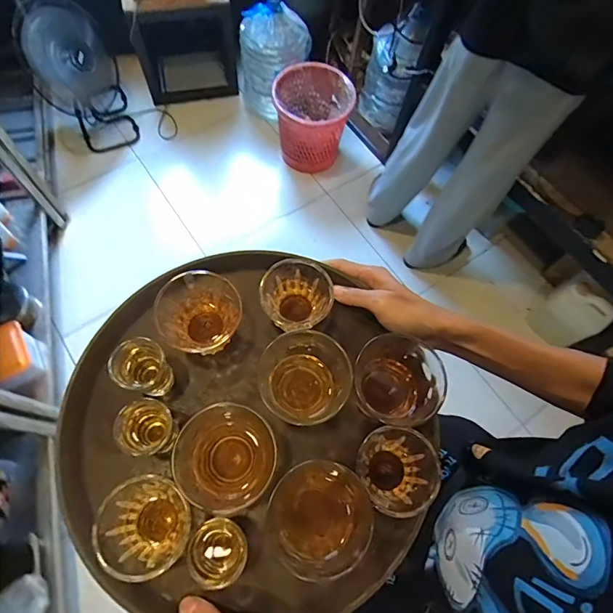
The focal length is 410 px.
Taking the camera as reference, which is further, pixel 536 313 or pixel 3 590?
pixel 536 313

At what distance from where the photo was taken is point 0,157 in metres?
1.297

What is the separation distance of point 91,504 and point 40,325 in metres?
1.266

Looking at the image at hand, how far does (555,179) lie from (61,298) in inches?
67.78

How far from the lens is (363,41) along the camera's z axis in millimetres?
1834

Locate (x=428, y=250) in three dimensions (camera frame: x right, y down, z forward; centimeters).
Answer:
(50.3, -23.1, 169.7)

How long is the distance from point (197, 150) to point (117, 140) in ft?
1.235

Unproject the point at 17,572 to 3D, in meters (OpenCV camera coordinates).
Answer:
(-0.720, 0.662, 1.028)

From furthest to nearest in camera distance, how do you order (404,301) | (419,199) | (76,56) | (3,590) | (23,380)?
(419,199) > (76,56) > (23,380) > (3,590) > (404,301)

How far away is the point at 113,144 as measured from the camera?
184.9 cm

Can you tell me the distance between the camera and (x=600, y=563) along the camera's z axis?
0.222 meters

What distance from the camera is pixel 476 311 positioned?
66.24 inches

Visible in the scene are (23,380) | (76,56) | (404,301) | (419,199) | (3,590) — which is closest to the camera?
(404,301)

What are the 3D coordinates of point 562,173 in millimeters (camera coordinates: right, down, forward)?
(739, -383, 1194)

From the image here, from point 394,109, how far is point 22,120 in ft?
5.149

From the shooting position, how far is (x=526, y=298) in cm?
167.4

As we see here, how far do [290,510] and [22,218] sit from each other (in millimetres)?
1625

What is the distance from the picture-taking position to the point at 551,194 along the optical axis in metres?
1.297

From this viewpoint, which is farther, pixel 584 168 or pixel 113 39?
pixel 113 39

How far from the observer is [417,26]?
149.5cm

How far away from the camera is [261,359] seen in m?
0.416

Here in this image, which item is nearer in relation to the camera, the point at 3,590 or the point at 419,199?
the point at 3,590

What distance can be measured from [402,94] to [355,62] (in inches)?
16.44
